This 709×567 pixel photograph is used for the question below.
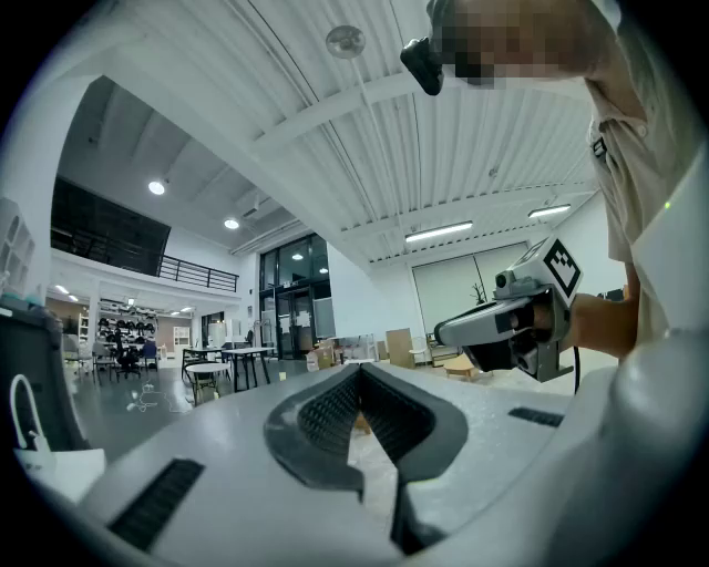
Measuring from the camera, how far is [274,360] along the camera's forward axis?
5506 millimetres

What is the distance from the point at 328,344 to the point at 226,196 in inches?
256.64

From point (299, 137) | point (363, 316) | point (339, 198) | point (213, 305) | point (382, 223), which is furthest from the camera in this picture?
point (213, 305)

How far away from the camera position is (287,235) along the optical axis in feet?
19.96

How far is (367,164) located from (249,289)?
22.832 feet

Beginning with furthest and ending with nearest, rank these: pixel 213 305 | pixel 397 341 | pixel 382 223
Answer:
pixel 213 305
pixel 397 341
pixel 382 223

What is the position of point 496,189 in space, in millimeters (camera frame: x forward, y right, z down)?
(2076, 2342, -1529)

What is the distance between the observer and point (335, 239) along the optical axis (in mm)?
2768

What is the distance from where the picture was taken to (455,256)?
4214 millimetres

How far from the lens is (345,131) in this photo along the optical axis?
4.058 feet

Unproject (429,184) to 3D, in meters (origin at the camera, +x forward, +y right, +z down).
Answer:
(2.003, 1.012, -1.342)

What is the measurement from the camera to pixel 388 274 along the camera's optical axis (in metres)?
4.67

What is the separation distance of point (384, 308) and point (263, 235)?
17.876ft

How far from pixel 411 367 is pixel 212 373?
4119 millimetres

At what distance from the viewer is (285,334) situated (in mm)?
5830

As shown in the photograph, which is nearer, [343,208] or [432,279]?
[343,208]

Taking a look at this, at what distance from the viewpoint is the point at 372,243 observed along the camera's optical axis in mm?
3624

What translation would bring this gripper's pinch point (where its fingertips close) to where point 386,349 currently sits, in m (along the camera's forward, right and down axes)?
(4.162, 0.811, 1.765)

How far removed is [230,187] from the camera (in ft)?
15.60

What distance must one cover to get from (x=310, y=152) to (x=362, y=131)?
549 mm

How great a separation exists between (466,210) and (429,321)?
2916mm

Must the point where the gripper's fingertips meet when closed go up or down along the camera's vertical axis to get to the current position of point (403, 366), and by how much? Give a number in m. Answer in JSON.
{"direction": "down", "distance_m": 2.106}

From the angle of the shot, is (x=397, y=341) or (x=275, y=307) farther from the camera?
(x=275, y=307)

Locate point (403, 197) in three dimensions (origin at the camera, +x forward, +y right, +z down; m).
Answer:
(2.242, 0.703, -1.230)

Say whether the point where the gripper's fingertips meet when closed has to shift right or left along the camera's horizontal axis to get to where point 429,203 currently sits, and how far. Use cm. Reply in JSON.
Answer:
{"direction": "right", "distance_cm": 117.6}

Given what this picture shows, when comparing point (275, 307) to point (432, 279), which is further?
point (275, 307)

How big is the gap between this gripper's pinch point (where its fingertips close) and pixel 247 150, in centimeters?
172.8
